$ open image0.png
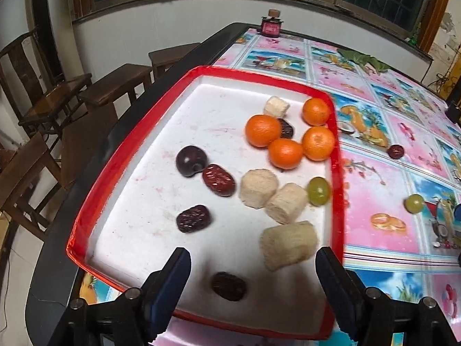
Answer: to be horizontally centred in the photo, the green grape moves left.
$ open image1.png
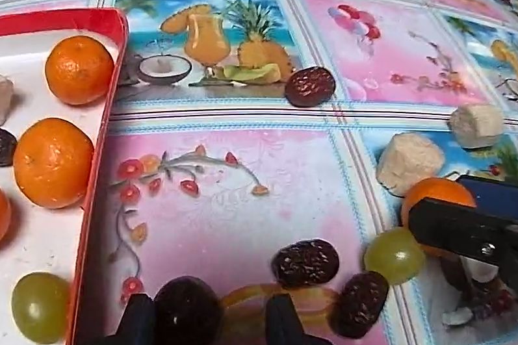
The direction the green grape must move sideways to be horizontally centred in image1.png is right.
